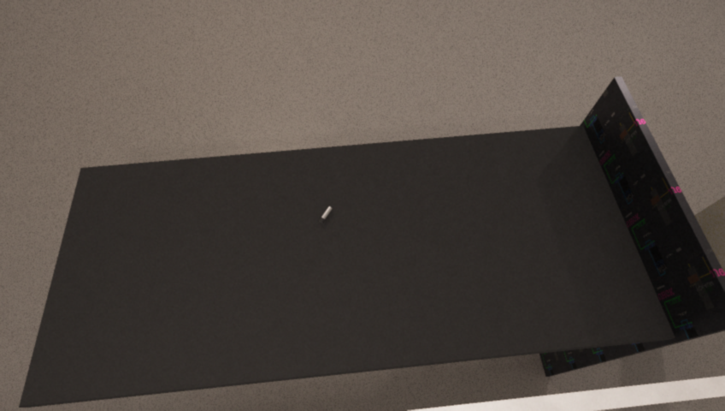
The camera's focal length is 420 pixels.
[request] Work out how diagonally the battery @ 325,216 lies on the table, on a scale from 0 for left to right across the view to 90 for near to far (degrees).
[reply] 59 degrees
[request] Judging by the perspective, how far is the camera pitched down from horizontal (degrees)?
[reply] 62 degrees
